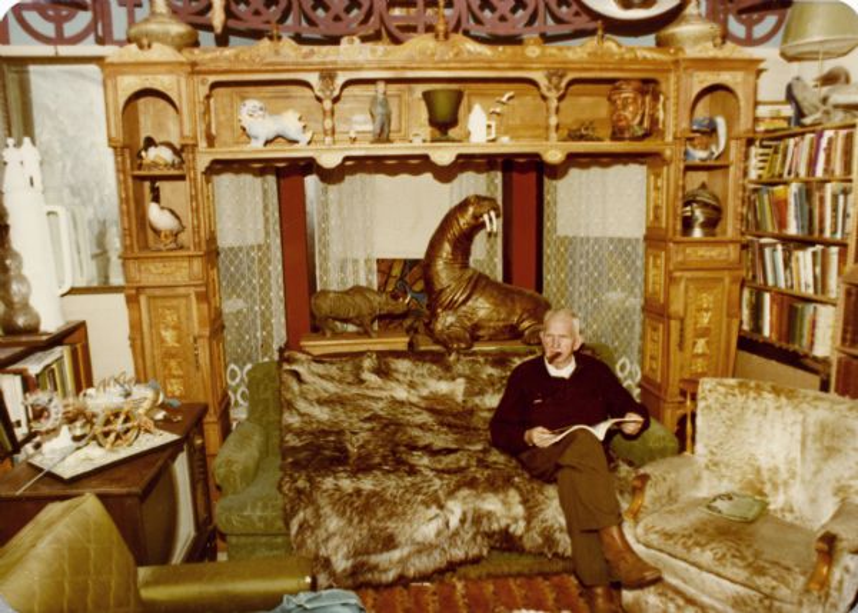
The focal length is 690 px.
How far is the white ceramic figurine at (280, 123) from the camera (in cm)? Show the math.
Edges: (240, 123), (306, 123)
Real size ~ 35.0 cm
Apparent size = 306 - 240 = 66 px
Depth = focal length * real size / apparent size = 690 * 35.0 / 66 = 365.9 cm
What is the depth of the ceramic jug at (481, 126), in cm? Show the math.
Edges: (478, 103), (478, 143)
Real size ~ 22.0 cm
Apparent size = 143 - 103 = 40 px
Depth = focal length * real size / apparent size = 690 * 22.0 / 40 = 379.5 cm
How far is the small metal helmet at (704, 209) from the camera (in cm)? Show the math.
Edges: (701, 182), (701, 237)
Real size ~ 30.8 cm
Apparent size = 237 - 182 = 55 px
Depth = focal length * real size / apparent size = 690 * 30.8 / 55 = 386.4 cm
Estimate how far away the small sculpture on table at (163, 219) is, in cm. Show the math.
Edges: (149, 187), (179, 245)
Real size ~ 35.2 cm
Apparent size = sqrt((179 - 149)**2 + (245 - 187)**2) = 65 px
Depth = focal length * real size / apparent size = 690 * 35.2 / 65 = 373.7 cm
